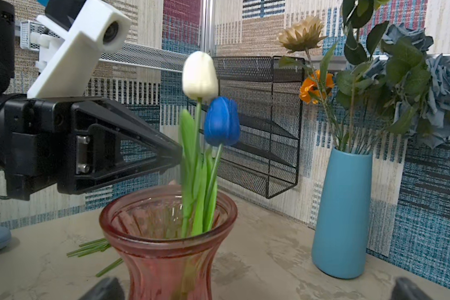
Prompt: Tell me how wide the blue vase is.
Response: 86 millimeters.

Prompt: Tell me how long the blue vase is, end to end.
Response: 211 millimeters.

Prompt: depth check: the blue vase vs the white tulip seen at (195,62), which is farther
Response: The blue vase.

